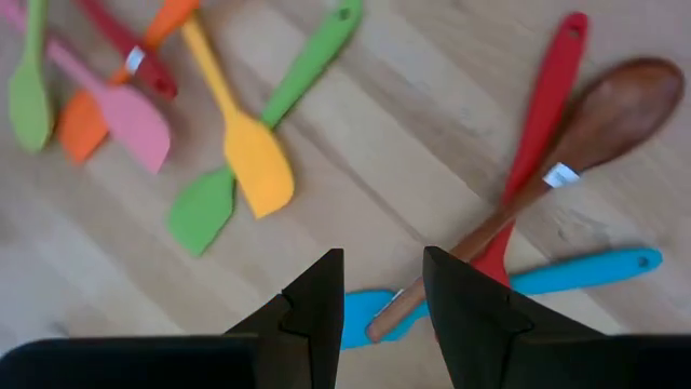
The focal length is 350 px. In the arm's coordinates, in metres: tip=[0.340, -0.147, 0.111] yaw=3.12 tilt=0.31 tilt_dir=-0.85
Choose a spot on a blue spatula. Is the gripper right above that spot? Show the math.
Blue spatula: pixel (561, 275)
Spot straight below the gripper: (403, 207)
Offset right in the image ~ 0.092 m
Offset up in the image ~ -0.036 m
Image right, in the arm's axes = (cos(yaw), sin(yaw)) = (cos(3.12), sin(3.12)) = (-1.000, 0.022)
Image up, in the arm's axes = (-sin(yaw), cos(yaw)) = (-0.022, -1.000)
Move = offset right * image right + offset up * image up = 0.092 * (-1.000, 0.022) + (-0.036) * (-0.022, -1.000) = (-0.091, 0.038) m
Goal = tip + move = (0.340, -0.147) + (-0.091, 0.038) = (0.249, -0.109) m
Length of the move = sqrt((-0.091)**2 + 0.038**2) = 0.099 m
Lined up (within 0.02 m)? 0.099 >= 0.02, so no
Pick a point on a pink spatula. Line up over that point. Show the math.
Pink spatula: pixel (113, 103)
Spot straight below the gripper: (403, 207)
Offset right in the image ~ -0.195 m
Offset up in the image ~ 0.068 m
Image right, in the arm's axes = (cos(yaw), sin(yaw)) = (cos(3.12), sin(3.12)) = (-1.000, 0.022)
Image up, in the arm's axes = (-sin(yaw), cos(yaw)) = (-0.022, -1.000)
Move = offset right * image right + offset up * image up = -0.195 * (-1.000, 0.022) + 0.068 * (-0.022, -1.000) = (0.194, -0.072) m
Goal = tip + move = (0.340, -0.147) + (0.194, -0.072) = (0.534, -0.219) m
Length of the move = sqrt(0.194**2 + (-0.072)**2) = 0.207 m
Lined up already (within 0.02 m)? 0.207 >= 0.02, so no
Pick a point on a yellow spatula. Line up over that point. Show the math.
Yellow spatula: pixel (243, 136)
Spot straight below the gripper: (403, 207)
Offset right in the image ~ -0.102 m
Offset up in the image ~ 0.045 m
Image right, in the arm's axes = (cos(yaw), sin(yaw)) = (cos(3.12), sin(3.12)) = (-1.000, 0.022)
Image up, in the arm's axes = (-sin(yaw), cos(yaw)) = (-0.022, -1.000)
Move = offset right * image right + offset up * image up = -0.102 * (-1.000, 0.022) + 0.045 * (-0.022, -1.000) = (0.101, -0.047) m
Goal = tip + move = (0.340, -0.147) + (0.101, -0.047) = (0.441, -0.194) m
Length of the move = sqrt(0.101**2 + (-0.047)**2) = 0.111 m
Lined up already (within 0.02 m)? 0.111 >= 0.02, so no
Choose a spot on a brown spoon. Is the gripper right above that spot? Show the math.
Brown spoon: pixel (588, 136)
Spot straight below the gripper: (403, 207)
Offset right in the image ~ 0.093 m
Offset up in the image ~ 0.042 m
Image right, in the arm's axes = (cos(yaw), sin(yaw)) = (cos(3.12), sin(3.12)) = (-1.000, 0.022)
Image up, in the arm's axes = (-sin(yaw), cos(yaw)) = (-0.022, -1.000)
Move = offset right * image right + offset up * image up = 0.093 * (-1.000, 0.022) + 0.042 * (-0.022, -1.000) = (-0.094, -0.040) m
Goal = tip + move = (0.340, -0.147) + (-0.094, -0.040) = (0.246, -0.187) m
Length of the move = sqrt((-0.094)**2 + (-0.040)**2) = 0.102 m
Lined up (within 0.02 m)? 0.102 >= 0.02, so no
